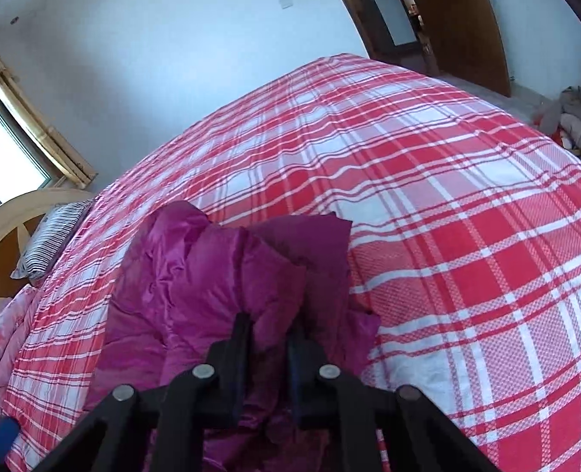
What is the distance between the camera and the spot at (372, 120) in cm?
35.1 centimeters.
What is the direct line distance between the spot at (268, 407) and the spot at (358, 107) in cm?
44.6 centimeters.
What's the spatial distance between the spot at (137, 64) and the spot at (372, 120) in cm?
190.4 centimeters.
Less than 23 centimeters from the camera: is that where the spot at (358, 107) is? Write 1 for yes and 0 for no.
0
Which lies at a shorter distance from the camera: the spot at (141, 134) or the spot at (77, 406)?
The spot at (77, 406).
How far away does the spot at (137, 64) sit from the point where this was shot in cm?
135.6 centimeters.
